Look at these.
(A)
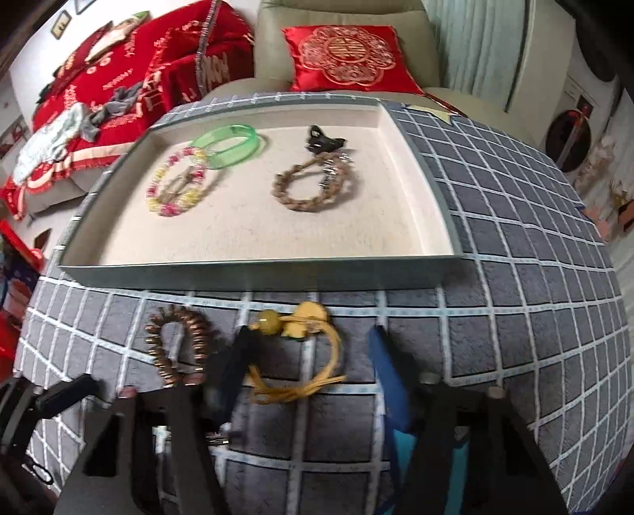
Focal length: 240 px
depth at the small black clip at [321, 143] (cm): 19.3
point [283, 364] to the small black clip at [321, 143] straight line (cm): 17.8
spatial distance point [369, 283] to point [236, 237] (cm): 9.2
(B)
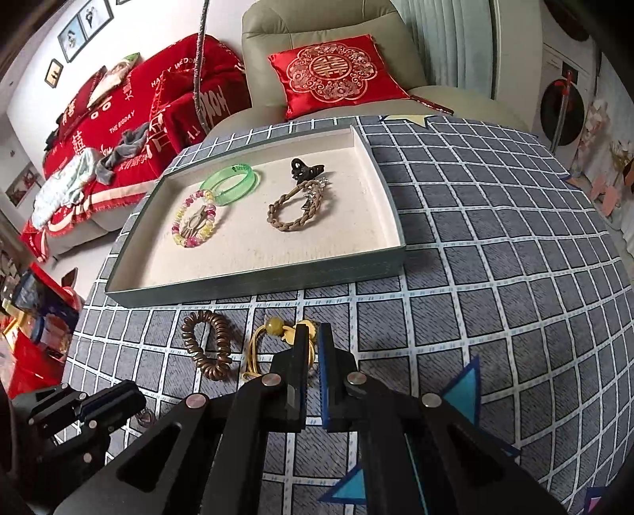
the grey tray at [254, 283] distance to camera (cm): 17.6
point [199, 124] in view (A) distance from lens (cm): 23.1
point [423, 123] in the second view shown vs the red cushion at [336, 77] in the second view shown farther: red cushion at [336, 77] in the second view shown
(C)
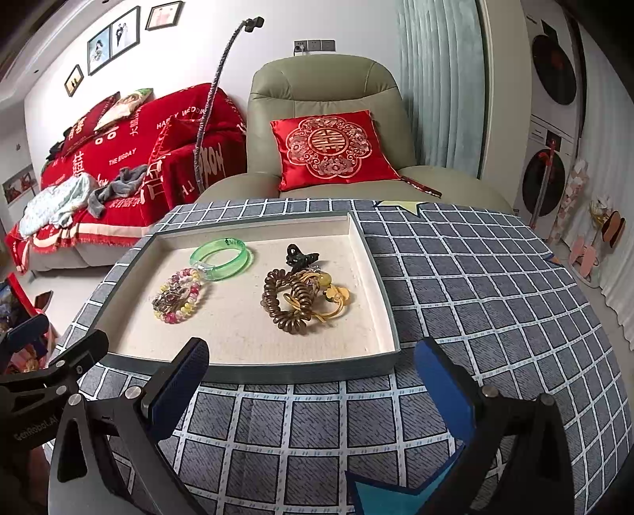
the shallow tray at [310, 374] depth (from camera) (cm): 16.0
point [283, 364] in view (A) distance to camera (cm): 11.9
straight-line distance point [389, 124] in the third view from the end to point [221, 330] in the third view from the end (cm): 23.4
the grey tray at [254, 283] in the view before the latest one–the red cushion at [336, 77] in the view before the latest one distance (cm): 78.8
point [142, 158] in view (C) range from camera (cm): 119.1
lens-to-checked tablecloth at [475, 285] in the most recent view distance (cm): 23.7
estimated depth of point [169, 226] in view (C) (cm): 40.2
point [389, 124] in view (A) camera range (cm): 20.3
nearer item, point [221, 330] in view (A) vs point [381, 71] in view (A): point [221, 330] in view (A)
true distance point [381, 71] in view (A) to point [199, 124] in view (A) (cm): 64.4
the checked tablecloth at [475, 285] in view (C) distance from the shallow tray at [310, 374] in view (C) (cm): 21.5
